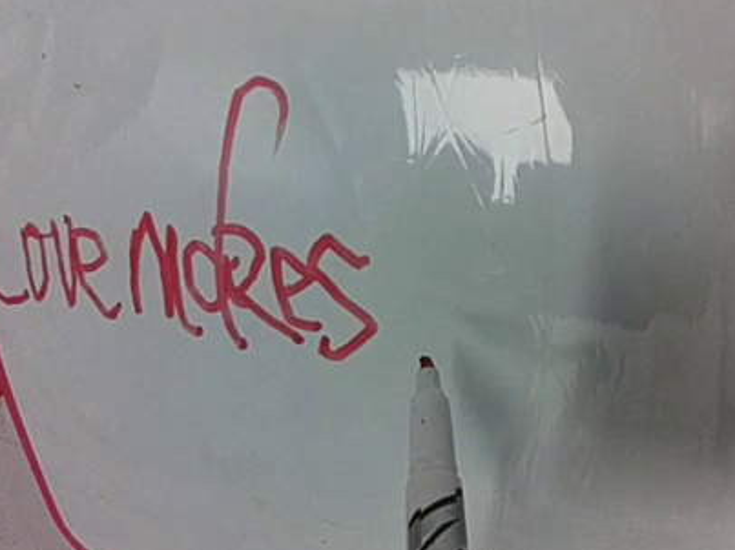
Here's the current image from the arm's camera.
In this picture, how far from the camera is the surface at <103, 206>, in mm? Approx. 183 mm.
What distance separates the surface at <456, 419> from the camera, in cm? Approx. 16.2 cm.
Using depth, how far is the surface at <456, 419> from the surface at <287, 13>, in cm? Approx. 11.1 cm.
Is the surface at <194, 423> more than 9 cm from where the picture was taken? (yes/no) Yes.
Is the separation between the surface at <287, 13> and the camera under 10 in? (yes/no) Yes.
